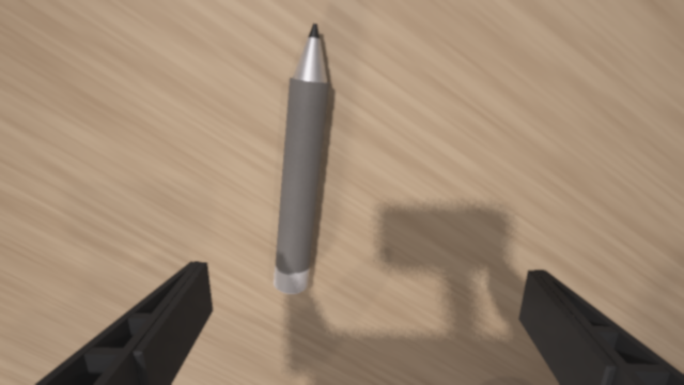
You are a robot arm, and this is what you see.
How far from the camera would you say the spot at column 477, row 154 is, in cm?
16.8cm

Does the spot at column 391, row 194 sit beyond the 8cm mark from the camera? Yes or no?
Yes

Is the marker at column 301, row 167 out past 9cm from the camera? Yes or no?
Yes

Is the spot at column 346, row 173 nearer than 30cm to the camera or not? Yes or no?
Yes

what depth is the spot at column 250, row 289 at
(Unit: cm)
19.1cm

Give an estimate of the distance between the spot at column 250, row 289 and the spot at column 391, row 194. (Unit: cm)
8.4cm

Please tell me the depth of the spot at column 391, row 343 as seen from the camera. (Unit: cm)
20.1cm

